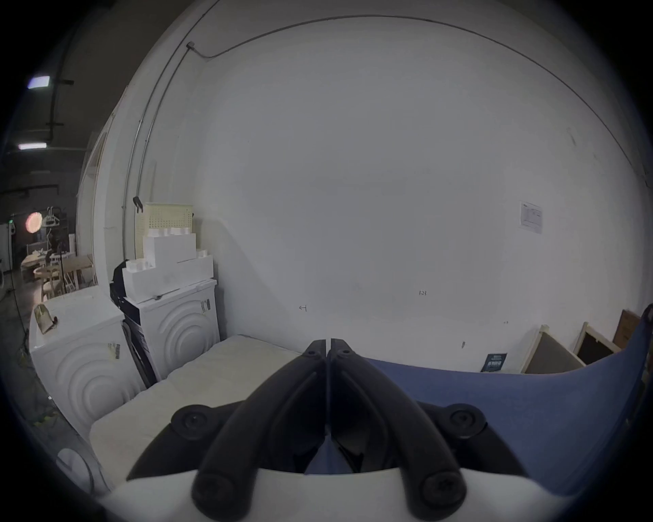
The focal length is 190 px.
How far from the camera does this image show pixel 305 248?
3.472 feet

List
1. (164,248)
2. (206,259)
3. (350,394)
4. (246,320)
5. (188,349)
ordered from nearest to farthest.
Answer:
(350,394)
(164,248)
(188,349)
(206,259)
(246,320)

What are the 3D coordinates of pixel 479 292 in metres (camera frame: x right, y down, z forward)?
(0.817, 0.162, 0.819)

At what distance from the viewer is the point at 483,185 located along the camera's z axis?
74.0 cm

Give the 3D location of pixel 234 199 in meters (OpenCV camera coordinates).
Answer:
(-0.613, -0.415, 1.155)

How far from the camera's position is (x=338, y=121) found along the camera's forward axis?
35.41 inches

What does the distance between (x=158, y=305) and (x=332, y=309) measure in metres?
0.94

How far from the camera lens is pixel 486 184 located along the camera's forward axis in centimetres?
73.3

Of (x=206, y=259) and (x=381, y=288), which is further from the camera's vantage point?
(x=206, y=259)

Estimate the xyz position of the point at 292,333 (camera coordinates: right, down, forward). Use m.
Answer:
(-0.213, 0.453, 1.164)

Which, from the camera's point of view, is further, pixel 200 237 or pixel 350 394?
pixel 200 237

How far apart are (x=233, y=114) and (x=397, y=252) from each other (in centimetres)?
152.0

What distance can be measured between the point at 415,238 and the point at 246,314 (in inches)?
46.35

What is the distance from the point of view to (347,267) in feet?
3.31

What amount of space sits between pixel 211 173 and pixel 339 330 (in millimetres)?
1429

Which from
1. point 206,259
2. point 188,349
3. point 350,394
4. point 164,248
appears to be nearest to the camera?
point 350,394

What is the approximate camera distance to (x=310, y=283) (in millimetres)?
1080

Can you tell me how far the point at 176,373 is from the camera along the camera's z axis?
0.65m

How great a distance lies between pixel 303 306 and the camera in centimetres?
111.4

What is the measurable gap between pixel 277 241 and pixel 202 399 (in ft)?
2.99

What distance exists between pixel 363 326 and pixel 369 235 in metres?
0.50

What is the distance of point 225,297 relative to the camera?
4.244 ft
